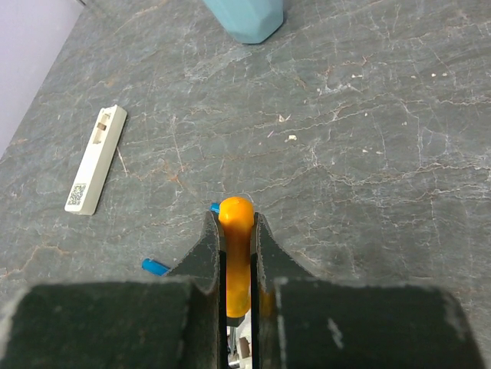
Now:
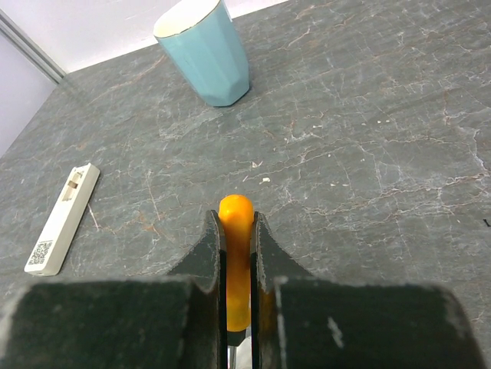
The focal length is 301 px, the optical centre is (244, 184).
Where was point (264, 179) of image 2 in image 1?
[290, 137]
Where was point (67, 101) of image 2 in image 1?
[94, 28]
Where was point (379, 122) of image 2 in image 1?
[433, 75]
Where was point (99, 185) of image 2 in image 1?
[126, 128]
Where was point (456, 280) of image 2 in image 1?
[487, 278]
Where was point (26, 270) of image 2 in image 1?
[66, 209]
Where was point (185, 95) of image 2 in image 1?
[212, 27]
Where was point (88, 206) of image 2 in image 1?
[117, 149]
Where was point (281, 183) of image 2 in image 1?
[308, 143]
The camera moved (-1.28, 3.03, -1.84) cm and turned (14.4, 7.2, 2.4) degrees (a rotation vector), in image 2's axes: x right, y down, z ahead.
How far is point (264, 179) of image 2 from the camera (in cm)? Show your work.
Match in image 1: (290, 137)
Lens distortion: small
Corrected for the turn = (290, 137) rotated by (-14.4, -7.2, -2.4) degrees = (251, 212)
Disparity in y = 212 - 179 = 33 px
Pixels from centre = 212 - 184 = 28 px
Depth = (focal length × move down - pixels from centre × move ahead) / disparity = (301 × 3.03 - 28 × (-1.84)) / 33 = (912.03 - (-51.52)) / 33 = 963.55 / 33 = 29.2 cm
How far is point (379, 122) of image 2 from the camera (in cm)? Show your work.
Match in image 1: (433, 75)
Lens distortion: small
Corrected for the turn = (433, 75) rotated by (-14.4, -7.2, -2.4) degrees = (373, 153)
Disparity in y = 153 - 122 = 31 px
Pixels from centre = 153 - 184 = -31 px
Depth = (focal length × move down - pixels from centre × move ahead) / disparity = (301 × 3.03 - (-31) × (-1.84)) / 31 = (912.03 - 57.04) / 31 = 854.99 / 31 = 27.6 cm
